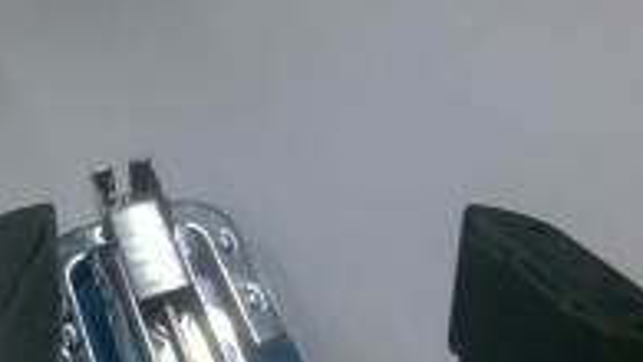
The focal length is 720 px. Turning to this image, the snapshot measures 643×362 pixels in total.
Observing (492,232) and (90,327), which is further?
(90,327)

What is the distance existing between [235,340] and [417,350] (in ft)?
0.170

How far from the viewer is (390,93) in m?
0.247

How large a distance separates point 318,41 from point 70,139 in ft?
0.313

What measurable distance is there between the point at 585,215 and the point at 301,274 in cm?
8.6

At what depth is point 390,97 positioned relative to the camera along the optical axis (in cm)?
24.5

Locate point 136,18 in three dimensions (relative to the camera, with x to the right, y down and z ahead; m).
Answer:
(-0.068, -0.060, 0.257)

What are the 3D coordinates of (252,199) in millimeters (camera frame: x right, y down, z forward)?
(-21, 5, 210)

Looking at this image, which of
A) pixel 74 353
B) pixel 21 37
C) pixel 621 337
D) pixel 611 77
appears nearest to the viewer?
pixel 621 337

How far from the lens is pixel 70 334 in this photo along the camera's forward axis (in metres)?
0.157

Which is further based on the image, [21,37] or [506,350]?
[21,37]

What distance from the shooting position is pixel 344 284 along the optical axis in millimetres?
196

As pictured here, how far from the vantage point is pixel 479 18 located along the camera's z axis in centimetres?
27.8

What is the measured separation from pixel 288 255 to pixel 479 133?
3.12 inches

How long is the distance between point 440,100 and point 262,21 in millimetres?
70

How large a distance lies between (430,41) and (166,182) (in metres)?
0.113

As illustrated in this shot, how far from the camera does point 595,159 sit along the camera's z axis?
0.782ft

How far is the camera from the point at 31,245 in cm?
8.3

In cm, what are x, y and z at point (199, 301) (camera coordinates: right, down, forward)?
(-2.6, 2.6, 15.1)

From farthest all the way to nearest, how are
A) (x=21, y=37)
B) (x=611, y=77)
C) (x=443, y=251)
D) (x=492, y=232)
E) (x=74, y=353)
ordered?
(x=611, y=77), (x=21, y=37), (x=443, y=251), (x=74, y=353), (x=492, y=232)

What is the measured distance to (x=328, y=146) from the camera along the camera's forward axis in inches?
8.97

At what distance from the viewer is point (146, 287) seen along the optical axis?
0.488ft

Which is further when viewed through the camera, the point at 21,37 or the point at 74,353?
the point at 21,37
